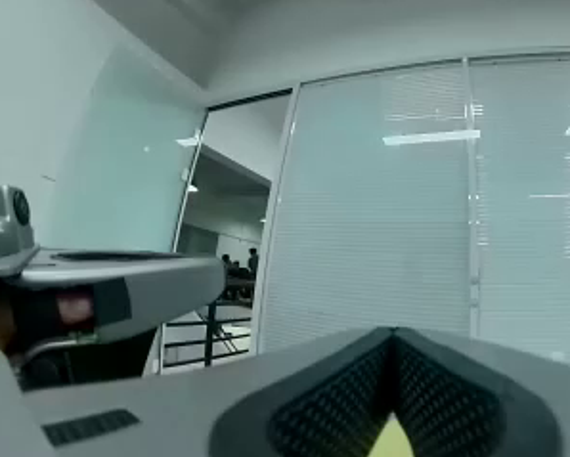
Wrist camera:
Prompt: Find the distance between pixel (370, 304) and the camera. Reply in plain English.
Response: 1.13 m, roughly.

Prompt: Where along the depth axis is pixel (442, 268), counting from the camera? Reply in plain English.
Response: Roughly 1.00 m from the viewpoint.

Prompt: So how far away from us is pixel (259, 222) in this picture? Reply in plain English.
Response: 4.64 m or so.

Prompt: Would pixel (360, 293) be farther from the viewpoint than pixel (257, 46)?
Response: no

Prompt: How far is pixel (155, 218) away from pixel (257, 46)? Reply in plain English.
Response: The distance is about 1.30 m.

